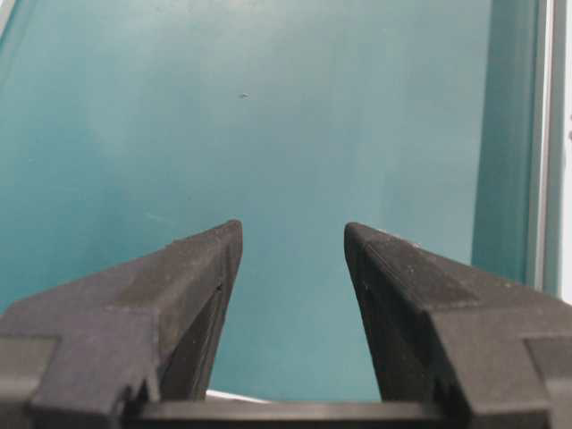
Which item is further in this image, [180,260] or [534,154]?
[534,154]

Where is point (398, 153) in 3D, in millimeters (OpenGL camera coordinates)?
(53, 25, -246)

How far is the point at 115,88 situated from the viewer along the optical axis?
0.814ft

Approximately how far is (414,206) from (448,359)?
0.17 m

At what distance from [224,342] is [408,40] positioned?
0.16 m

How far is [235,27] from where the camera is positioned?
0.26 m

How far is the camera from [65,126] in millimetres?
241

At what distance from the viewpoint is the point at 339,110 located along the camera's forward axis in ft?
0.82

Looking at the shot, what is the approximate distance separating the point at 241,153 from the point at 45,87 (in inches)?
3.58

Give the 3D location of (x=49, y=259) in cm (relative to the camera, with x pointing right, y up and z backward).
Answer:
(-8.9, -1.9, -22.4)

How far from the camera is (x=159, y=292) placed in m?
0.09

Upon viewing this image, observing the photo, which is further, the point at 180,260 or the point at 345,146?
the point at 345,146

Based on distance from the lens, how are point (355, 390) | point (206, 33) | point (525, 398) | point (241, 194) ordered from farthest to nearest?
point (206, 33)
point (241, 194)
point (355, 390)
point (525, 398)

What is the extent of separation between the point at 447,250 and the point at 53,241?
0.523 feet

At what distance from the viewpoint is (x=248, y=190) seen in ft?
0.78

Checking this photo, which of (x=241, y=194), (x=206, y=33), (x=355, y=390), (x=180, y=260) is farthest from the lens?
(x=206, y=33)

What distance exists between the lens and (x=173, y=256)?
0.353ft

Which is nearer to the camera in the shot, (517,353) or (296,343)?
(517,353)

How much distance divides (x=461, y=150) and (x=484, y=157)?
11 mm

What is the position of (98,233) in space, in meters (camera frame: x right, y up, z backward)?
(-0.071, -0.009, -0.228)

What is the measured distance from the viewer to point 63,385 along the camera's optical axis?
0.211 ft

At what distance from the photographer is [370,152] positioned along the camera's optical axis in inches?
9.66

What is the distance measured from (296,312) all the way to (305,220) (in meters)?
0.04
